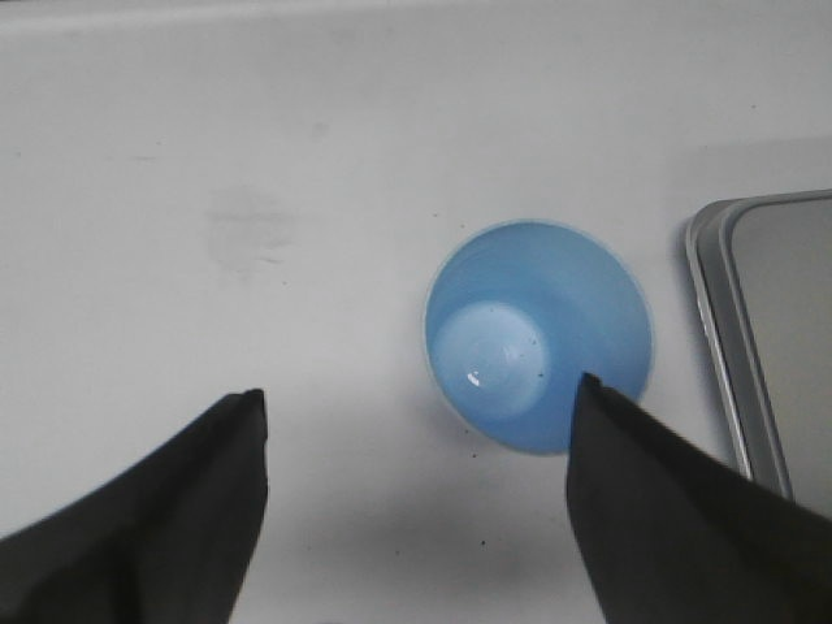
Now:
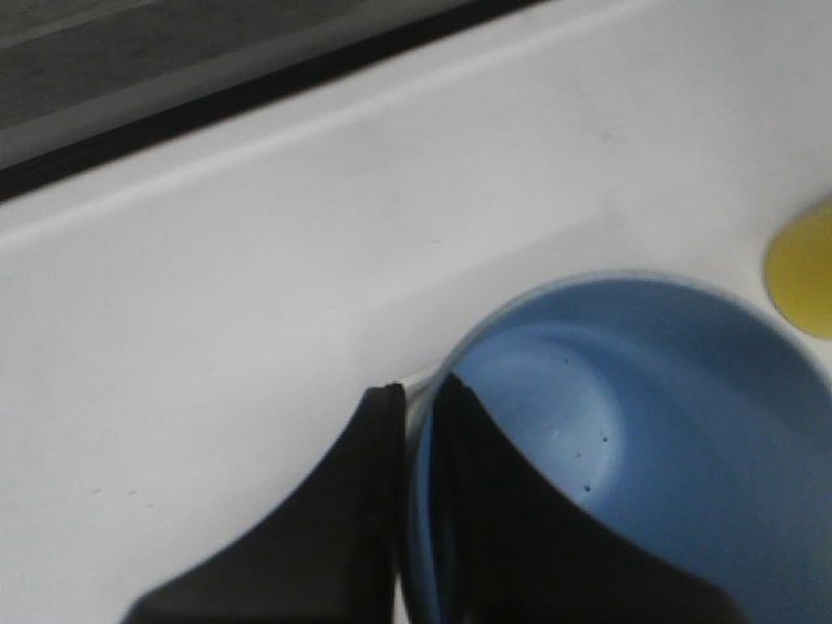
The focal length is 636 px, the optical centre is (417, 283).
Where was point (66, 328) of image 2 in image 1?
[429, 80]
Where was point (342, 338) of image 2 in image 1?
[655, 161]
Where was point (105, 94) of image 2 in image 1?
out of view
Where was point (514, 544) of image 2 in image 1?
on the gripper
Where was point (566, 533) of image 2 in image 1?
on the gripper
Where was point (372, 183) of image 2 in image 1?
[709, 41]
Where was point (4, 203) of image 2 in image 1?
out of view
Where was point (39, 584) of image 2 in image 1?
[369, 270]
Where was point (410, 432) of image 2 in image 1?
on the gripper
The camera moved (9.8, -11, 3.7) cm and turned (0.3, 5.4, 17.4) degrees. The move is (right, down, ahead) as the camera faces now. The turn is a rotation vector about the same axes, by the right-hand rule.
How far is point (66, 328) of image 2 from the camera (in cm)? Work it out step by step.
In image 1: (429, 80)
Lens distortion: small
Corrected for the turn = (429, 80) rotated by (-0.3, -5.4, -17.4) degrees = (309, 97)
Shift in x = 309 − 66 = 243 px
Pixels from centre = 309 − 417 = -108 px
Depth = (focal length × move right − pixels from centre × move ahead) ÷ shift = (636 × 9.8 − (-108) × 3.7) ÷ 243 = (6232.8 − (-399.6)) ÷ 243 = 6632.4 ÷ 243 = 27.3 cm
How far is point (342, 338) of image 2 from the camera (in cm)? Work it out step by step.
In image 1: (655, 161)
Lens distortion: small
Corrected for the turn = (655, 161) rotated by (-0.3, -5.4, -17.4) degrees = (545, 113)
Shift in y = 113 − 338 = -225 px
Pixels from centre = 113 − 283 = -170 px
Depth = (focal length × move down − pixels from centre × move ahead) ÷ shift = (636 × (-11) − (-170) × 3.7) ÷ (-225) = (-6996 − (-629)) ÷ (-225) = -6367 ÷ (-225) = 28.3 cm
